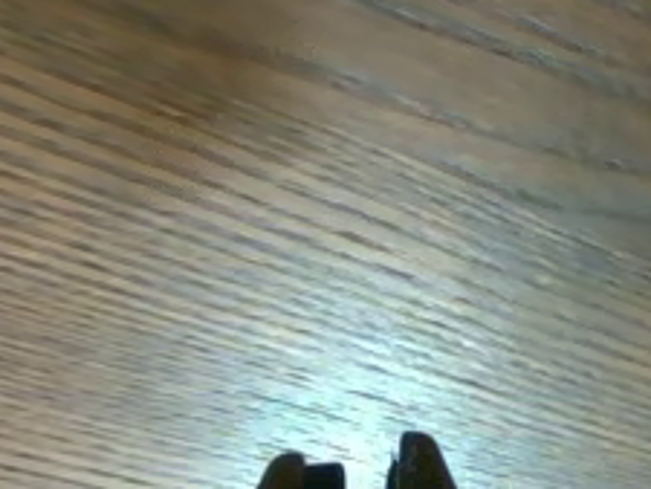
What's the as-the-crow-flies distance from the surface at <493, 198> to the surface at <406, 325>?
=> The actual distance between the surface at <493, 198> and the surface at <406, 325> is close to 2.1 centimetres.
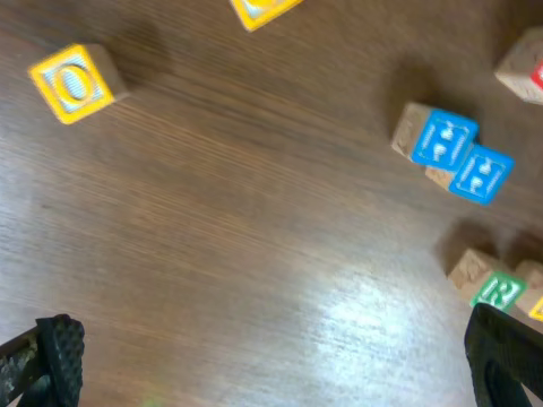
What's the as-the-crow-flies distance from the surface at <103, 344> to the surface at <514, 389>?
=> The actual distance between the surface at <103, 344> and the surface at <514, 389> is close to 28.8 centimetres.
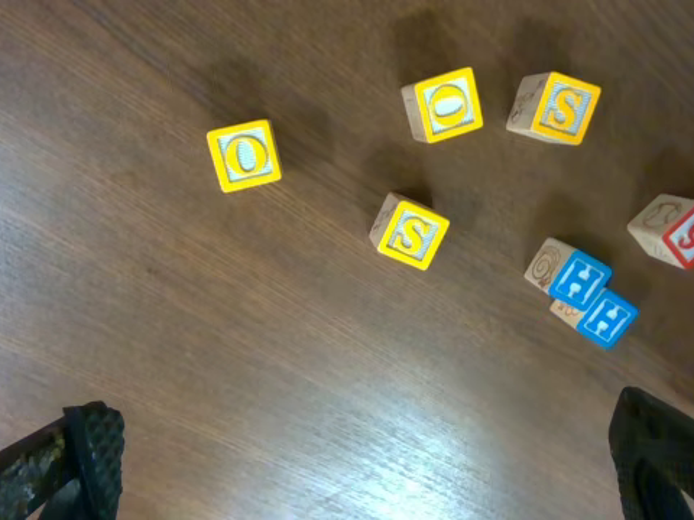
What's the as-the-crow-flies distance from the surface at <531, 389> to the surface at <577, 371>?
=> The actual distance between the surface at <531, 389> and the surface at <577, 371> is close to 3.5 centimetres.
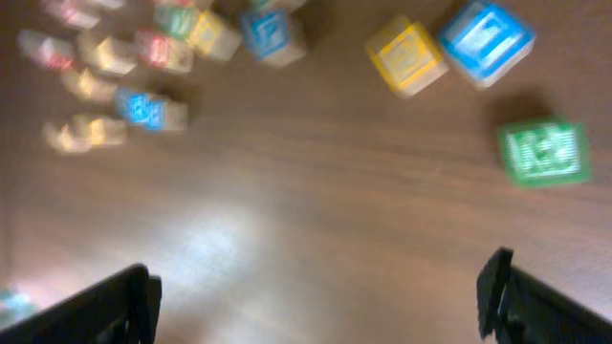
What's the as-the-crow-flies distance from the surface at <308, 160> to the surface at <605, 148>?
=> The actual distance between the surface at <308, 160> and the surface at <605, 148> is close to 19.9 centimetres.
